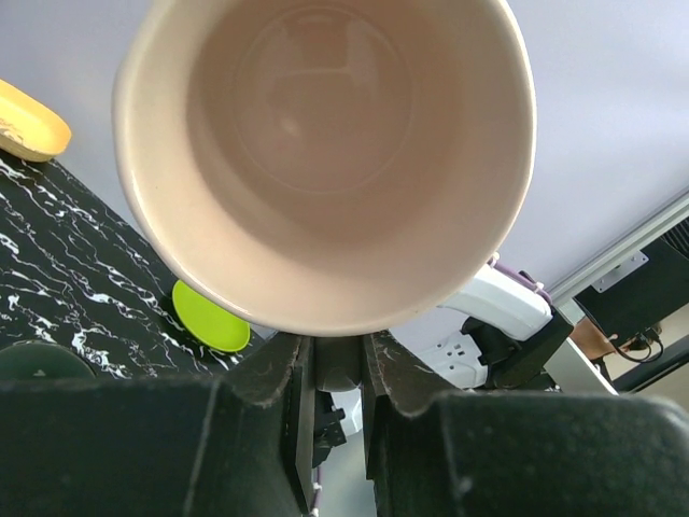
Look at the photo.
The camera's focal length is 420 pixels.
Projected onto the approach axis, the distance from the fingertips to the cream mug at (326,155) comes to 0.023 metres.
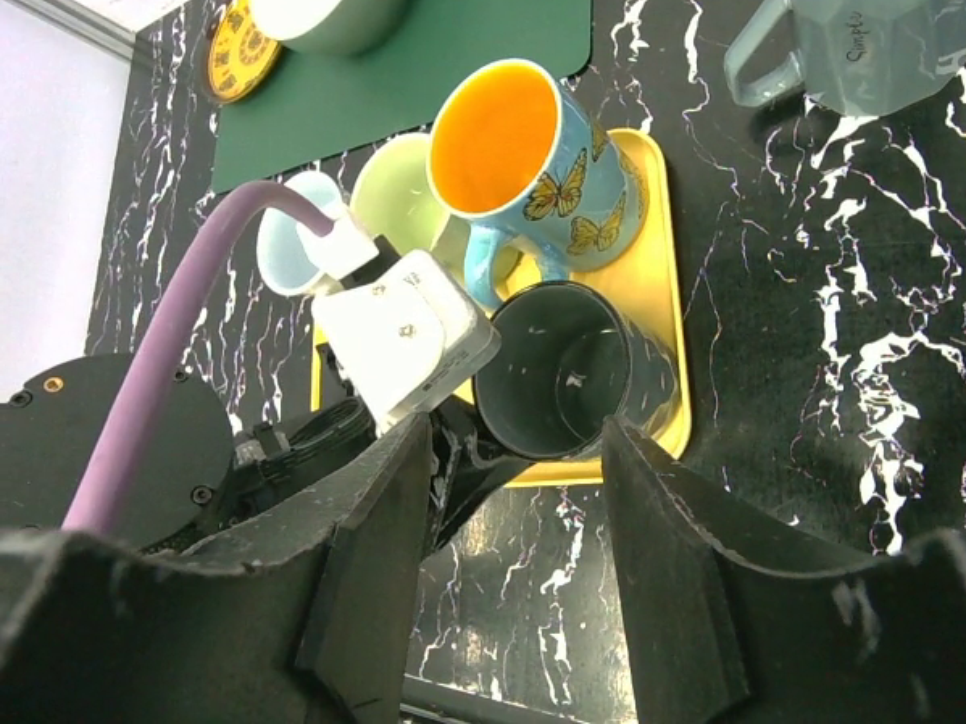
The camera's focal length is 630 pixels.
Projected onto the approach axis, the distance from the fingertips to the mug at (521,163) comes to 0.247 metres.
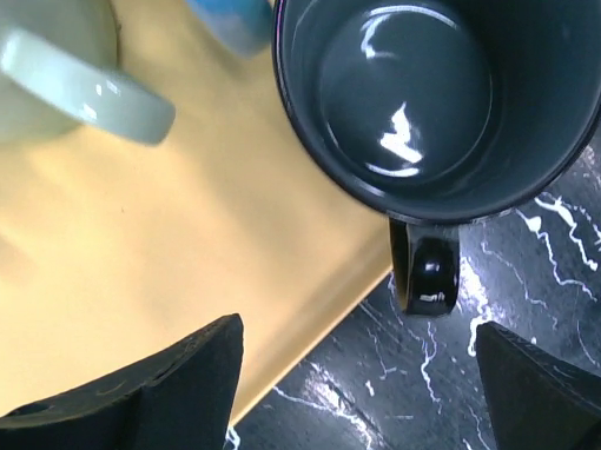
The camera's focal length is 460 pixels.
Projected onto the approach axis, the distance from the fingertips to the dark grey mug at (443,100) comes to 0.101 metres.
